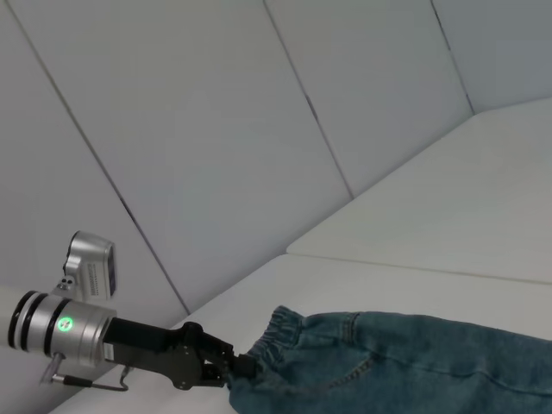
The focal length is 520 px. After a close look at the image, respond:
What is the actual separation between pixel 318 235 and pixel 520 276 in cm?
45.6

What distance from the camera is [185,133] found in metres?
0.861

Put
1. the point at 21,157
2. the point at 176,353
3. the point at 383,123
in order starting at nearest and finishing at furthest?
the point at 176,353
the point at 21,157
the point at 383,123

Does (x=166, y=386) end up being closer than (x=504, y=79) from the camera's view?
Yes

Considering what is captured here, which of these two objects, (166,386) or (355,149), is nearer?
(166,386)

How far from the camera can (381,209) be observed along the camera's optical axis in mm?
914

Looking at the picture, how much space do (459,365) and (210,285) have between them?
554mm

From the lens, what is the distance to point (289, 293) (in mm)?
766

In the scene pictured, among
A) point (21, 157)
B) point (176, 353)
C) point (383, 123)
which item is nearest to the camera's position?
point (176, 353)

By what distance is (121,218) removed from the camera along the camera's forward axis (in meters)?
0.828

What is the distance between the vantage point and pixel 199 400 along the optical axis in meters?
0.596

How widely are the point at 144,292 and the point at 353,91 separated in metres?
0.528

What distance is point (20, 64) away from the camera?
29.43 inches

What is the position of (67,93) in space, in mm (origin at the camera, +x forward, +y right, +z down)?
(778, -316, -169)

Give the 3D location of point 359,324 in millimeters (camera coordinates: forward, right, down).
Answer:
(529, 78, 118)

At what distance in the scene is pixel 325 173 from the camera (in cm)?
99.3

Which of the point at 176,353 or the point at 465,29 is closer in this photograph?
the point at 176,353

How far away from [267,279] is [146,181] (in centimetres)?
25.3

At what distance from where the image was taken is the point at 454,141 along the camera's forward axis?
3.522 ft

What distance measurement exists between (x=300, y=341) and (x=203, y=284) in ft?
1.263

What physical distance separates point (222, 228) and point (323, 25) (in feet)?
1.348

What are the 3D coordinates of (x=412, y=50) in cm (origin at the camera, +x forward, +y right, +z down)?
(104.1, 25.9, -31.3)

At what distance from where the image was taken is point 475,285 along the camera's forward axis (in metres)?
0.546
